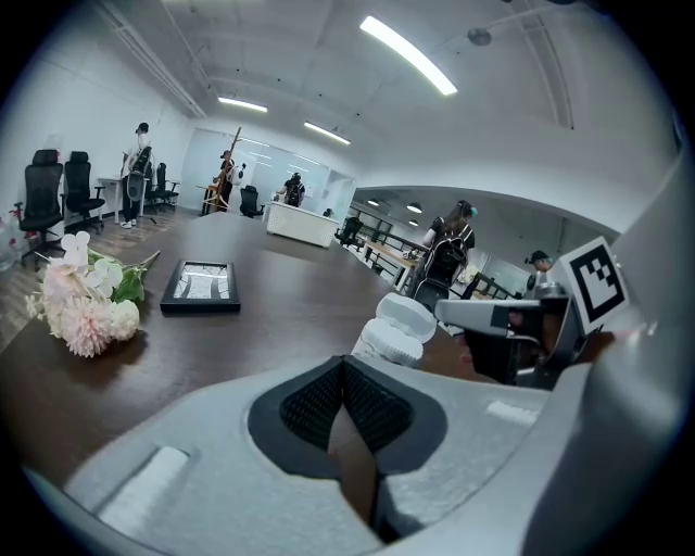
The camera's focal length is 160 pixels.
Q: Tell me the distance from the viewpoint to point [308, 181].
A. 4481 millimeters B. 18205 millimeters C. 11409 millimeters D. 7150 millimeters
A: A. 4481 millimeters
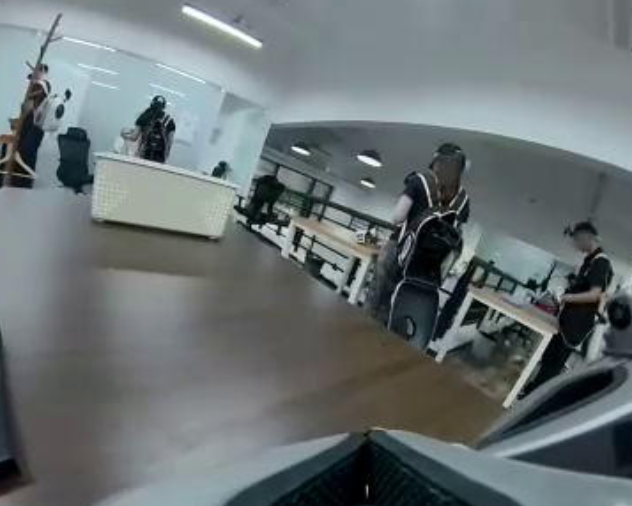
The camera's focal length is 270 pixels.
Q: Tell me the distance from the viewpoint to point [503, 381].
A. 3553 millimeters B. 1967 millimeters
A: B. 1967 millimeters
